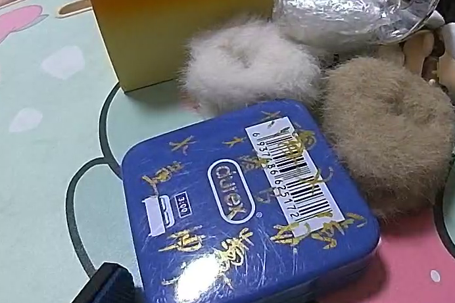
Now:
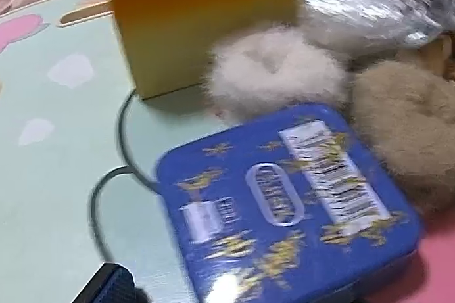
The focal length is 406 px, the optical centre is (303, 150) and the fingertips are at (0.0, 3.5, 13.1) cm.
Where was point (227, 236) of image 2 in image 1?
[180, 230]
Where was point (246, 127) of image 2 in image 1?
[213, 122]
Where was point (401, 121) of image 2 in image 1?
[366, 120]
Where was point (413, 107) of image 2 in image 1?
[381, 105]
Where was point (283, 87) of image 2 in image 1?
[253, 82]
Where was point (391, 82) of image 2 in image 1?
[362, 79]
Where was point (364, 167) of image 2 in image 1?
[324, 167]
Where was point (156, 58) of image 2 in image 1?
[139, 51]
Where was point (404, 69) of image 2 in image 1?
[379, 66]
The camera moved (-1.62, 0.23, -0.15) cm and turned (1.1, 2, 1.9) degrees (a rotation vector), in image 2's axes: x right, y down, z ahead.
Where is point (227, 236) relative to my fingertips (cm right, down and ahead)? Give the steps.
Same point in image 1: (180, 230)
Lens distortion: small
With the camera's turn undone = (180, 230) rotated by (-1.1, -2, -1.9) degrees = (167, 243)
Disparity in x = 167 - 227 = -60 px
Pixels from centre = 167 - 303 = -136 px
Depth = (focal length · move right - pixels from centre · move ahead) / disparity = (406 · (-1.62) - (-136) · (-0.15)) / (-60) = (-657.72 - 20.4) / (-60) = -678.12 / (-60) = 11.3 cm
Right of the camera = (x - centre x) · depth / focal length = (227 - 303) · 11.3 / 406 = -2.1 cm
Down from the camera = (y - centre y) · depth / focal length = (236 - 150) · 11.3 / 406 = 2.4 cm
From the fingertips = (right, down, depth) - fingertips = (-2.1, 2.4, 11.3) - (0.0, 3.5, 13.1) = (-2.1, -1.1, -1.8) cm
Between the fingers? maybe
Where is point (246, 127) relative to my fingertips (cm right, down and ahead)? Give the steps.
Same point in image 1: (213, 122)
Lens distortion: small
With the camera's turn undone = (213, 122) rotated by (-1.1, -2, -1.9) degrees = (197, 133)
Disparity in x = 197 - 246 = -49 px
Pixels from centre = 197 - 303 = -106 px
Depth = (focal length · move right - pixels from centre · move ahead) / disparity = (406 · (-1.62) - (-106) · (-0.15)) / (-49) = (-657.72 - 15.9) / (-49) = -673.62 / (-49) = 13.7 cm
Right of the camera = (x - centre x) · depth / focal length = (246 - 303) · 13.7 / 406 = -1.9 cm
Down from the camera = (y - centre y) · depth / focal length = (127 - 150) · 13.7 / 406 = -0.8 cm
From the fingertips = (right, down, depth) - fingertips = (-1.9, -0.8, 13.7) - (0.0, 3.5, 13.1) = (-1.9, -4.3, 0.6) cm
Between the fingers? no
